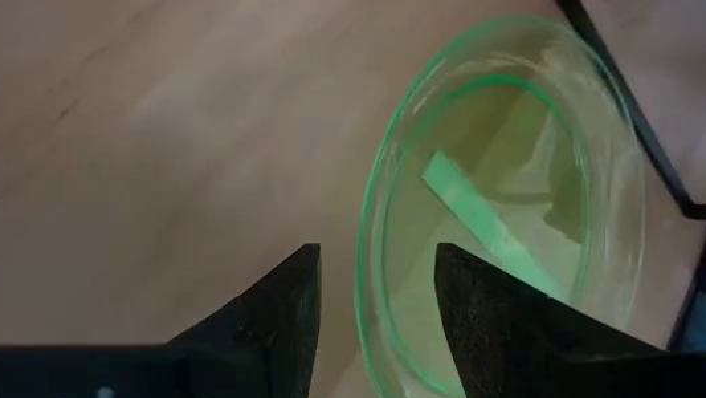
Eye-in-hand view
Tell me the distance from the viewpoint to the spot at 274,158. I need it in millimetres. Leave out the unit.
118
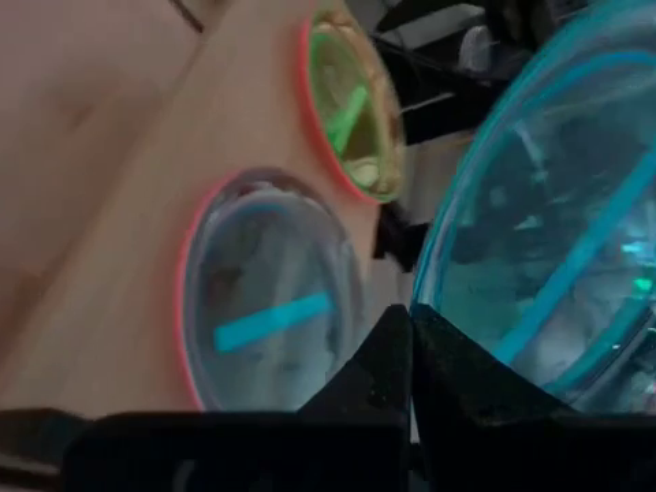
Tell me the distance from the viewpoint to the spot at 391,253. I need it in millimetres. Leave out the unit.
773
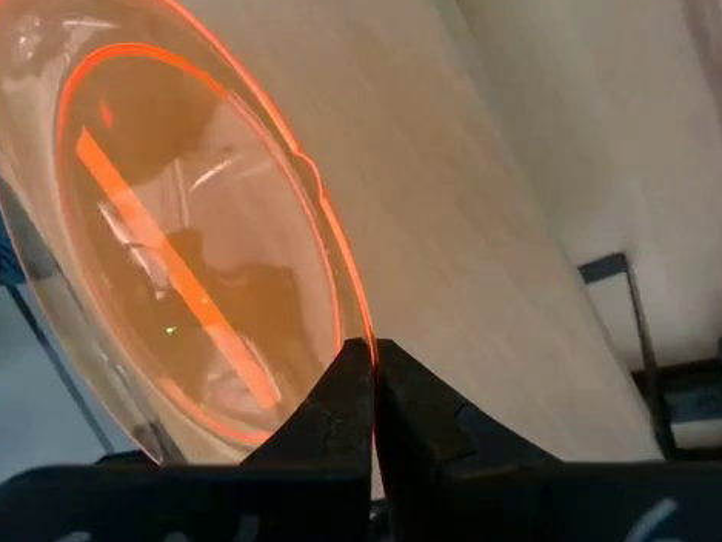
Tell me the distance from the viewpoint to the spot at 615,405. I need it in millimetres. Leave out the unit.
140
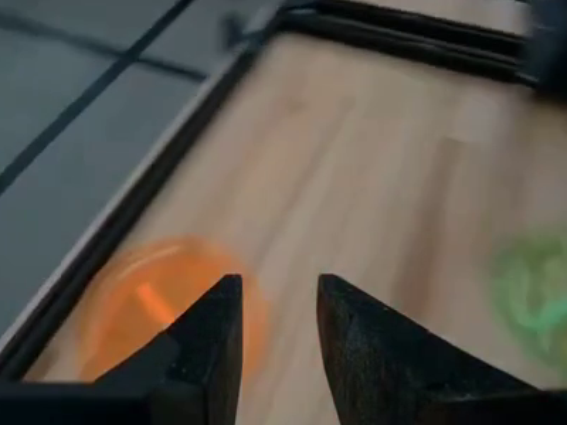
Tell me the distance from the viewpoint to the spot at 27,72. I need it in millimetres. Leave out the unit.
1988
